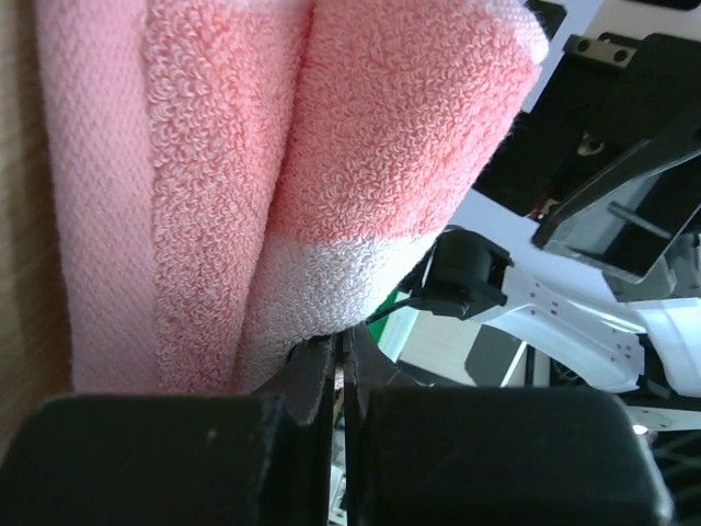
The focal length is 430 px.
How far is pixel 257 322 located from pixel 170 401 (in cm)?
7.7

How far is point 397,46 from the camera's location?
0.075 meters

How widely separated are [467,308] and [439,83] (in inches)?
14.77

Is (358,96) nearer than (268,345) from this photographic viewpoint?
Yes

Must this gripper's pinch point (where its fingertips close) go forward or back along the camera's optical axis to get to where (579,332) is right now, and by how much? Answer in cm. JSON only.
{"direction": "forward", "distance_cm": 30.0}

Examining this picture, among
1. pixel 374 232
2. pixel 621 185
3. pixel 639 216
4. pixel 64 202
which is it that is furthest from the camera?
pixel 639 216

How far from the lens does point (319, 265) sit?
0.099 meters

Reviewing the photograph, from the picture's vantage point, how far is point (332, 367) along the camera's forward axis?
0.092 m

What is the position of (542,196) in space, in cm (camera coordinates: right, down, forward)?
(10.3, -3.7, 23.0)

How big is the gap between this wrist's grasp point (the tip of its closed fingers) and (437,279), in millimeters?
291

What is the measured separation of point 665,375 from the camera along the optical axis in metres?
0.444

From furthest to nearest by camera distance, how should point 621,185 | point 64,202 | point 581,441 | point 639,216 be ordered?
point 639,216
point 621,185
point 64,202
point 581,441

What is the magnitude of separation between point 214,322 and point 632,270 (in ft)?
0.586

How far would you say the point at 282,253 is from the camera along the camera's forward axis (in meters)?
0.099

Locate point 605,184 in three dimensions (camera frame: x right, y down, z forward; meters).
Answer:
(0.096, -0.031, 0.162)

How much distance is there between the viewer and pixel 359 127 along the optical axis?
84 mm

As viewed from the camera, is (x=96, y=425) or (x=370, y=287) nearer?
(x=96, y=425)

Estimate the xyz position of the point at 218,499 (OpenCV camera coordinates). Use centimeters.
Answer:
(-0.9, 1.6, 2.9)

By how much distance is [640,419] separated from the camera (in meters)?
0.474

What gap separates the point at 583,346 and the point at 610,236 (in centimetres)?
30.7

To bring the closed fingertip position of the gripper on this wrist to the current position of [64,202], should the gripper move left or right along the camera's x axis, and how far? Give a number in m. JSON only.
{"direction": "left", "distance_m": 0.044}

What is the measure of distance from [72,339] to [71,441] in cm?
7.0

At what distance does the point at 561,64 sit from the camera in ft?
0.775

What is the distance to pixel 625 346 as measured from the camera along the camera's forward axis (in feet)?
1.530

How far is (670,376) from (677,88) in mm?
353

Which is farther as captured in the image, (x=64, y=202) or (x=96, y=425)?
(x=64, y=202)

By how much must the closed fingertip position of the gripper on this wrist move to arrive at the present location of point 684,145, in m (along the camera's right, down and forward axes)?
(0.134, -0.065, 0.018)
